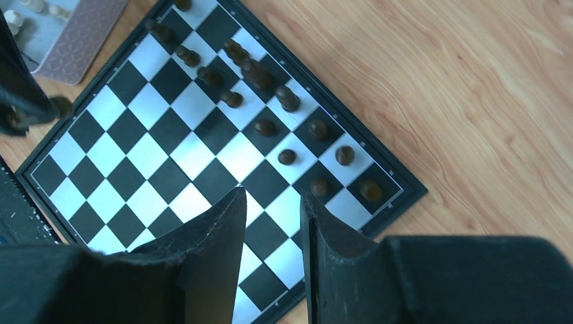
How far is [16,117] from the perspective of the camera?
175mm

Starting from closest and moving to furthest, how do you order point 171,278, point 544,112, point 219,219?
point 171,278 → point 219,219 → point 544,112

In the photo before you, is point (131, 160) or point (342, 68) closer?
point (342, 68)

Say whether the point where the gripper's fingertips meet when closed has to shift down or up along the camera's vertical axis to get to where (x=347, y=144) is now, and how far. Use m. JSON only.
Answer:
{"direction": "up", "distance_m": 0.032}

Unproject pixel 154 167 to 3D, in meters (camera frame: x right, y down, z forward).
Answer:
(-0.134, 0.008, 0.299)

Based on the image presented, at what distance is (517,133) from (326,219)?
0.254 m

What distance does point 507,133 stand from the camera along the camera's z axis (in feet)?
0.848

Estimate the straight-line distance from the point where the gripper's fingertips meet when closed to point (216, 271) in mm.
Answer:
66

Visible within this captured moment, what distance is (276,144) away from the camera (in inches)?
10.84

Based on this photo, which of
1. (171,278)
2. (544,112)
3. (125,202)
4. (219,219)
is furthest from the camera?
(125,202)

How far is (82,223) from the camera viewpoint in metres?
0.318

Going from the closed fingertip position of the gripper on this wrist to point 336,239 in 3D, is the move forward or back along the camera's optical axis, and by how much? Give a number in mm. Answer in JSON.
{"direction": "back", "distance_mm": 68}

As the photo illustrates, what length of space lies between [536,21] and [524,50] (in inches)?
1.03

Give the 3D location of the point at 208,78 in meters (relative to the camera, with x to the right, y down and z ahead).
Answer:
(-0.069, -0.075, 0.266)

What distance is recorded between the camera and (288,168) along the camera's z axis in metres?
0.274

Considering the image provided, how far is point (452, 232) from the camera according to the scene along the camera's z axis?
10.59 inches

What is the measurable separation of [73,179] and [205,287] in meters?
0.323

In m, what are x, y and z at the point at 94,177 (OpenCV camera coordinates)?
(-0.205, 0.018, 0.313)

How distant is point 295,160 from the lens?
273 millimetres

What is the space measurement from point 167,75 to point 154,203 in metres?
0.132

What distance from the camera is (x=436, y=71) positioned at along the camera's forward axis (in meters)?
0.268

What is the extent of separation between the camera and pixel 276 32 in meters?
0.294

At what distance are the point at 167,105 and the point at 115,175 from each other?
95 mm

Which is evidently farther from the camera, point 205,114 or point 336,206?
point 205,114

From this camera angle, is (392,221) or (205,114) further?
(205,114)

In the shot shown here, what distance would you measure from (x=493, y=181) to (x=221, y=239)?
0.886 feet

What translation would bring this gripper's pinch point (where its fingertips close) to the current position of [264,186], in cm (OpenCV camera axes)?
(-1.2, 0.7, 12.9)
